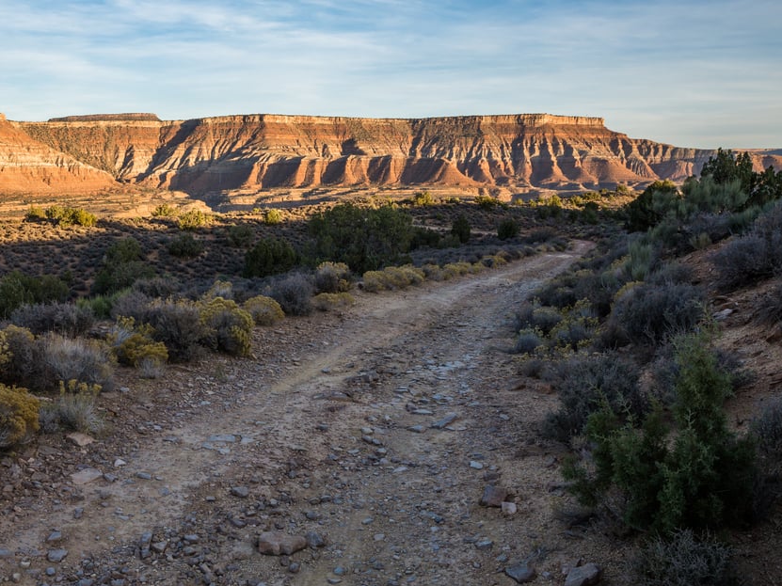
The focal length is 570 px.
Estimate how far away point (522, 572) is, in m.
3.60
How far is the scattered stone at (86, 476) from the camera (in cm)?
476.2
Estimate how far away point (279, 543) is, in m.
4.08
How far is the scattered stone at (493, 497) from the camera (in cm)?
457.4
